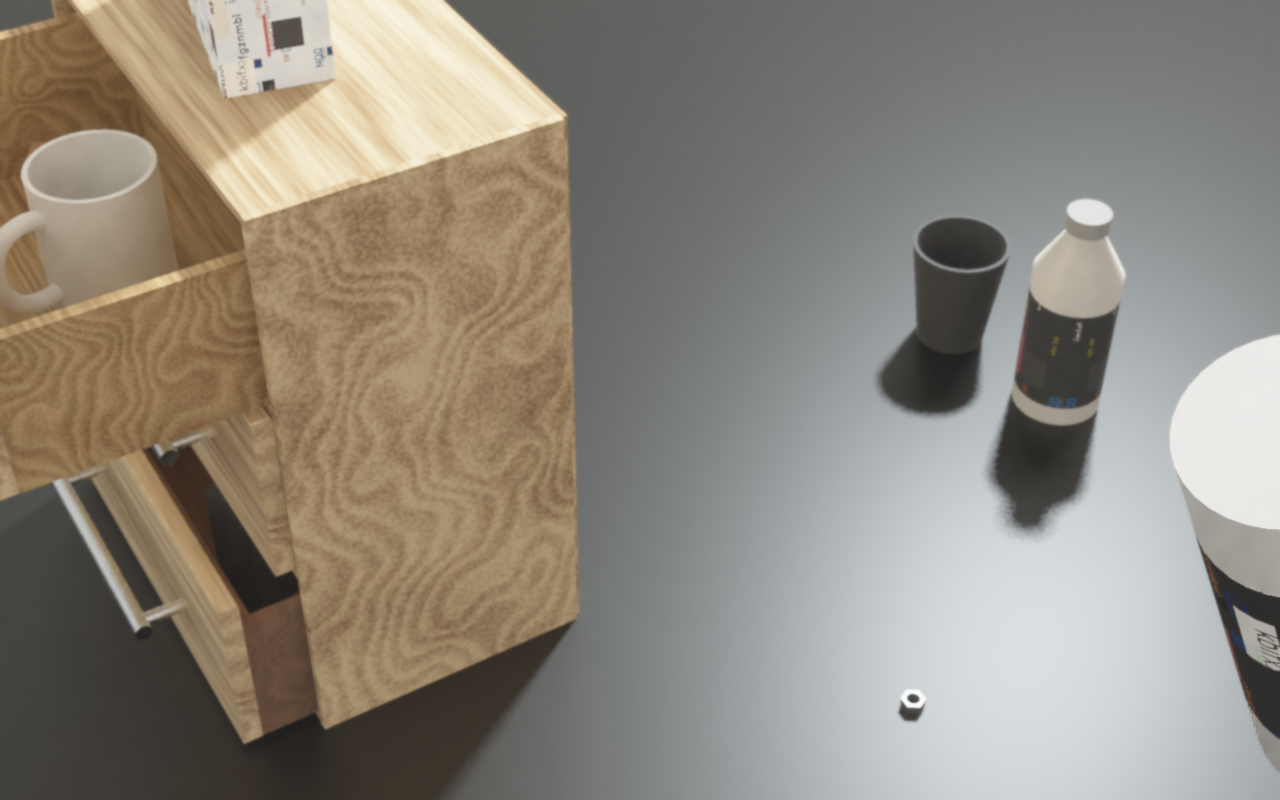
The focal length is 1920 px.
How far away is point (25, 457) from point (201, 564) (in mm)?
176

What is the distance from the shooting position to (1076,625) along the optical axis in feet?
4.012

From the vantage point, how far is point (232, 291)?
94.8 centimetres

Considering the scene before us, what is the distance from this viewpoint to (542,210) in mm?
1012

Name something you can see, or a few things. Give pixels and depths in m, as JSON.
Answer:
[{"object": "nut", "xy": [914, 697], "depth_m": 1.173}, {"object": "mug", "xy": [95, 228], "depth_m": 0.998}]

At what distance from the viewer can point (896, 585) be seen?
1.249 m

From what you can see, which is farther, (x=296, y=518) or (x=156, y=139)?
(x=156, y=139)

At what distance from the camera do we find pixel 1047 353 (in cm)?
133.5

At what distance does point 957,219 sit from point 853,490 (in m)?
0.239

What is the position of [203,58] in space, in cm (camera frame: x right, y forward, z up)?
(-23.4, 103.0, 18.3)

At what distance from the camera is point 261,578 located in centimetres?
118.9

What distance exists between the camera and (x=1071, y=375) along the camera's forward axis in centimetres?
134.0

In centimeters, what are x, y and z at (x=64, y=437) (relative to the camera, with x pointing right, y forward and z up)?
(-28.3, 94.4, -1.8)

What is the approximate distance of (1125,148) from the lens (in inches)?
64.75

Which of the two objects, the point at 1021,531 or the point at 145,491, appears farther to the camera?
the point at 1021,531

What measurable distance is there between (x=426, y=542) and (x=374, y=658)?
3.40 inches

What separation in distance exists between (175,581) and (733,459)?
39.8 cm

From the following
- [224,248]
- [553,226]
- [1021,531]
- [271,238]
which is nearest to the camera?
[271,238]
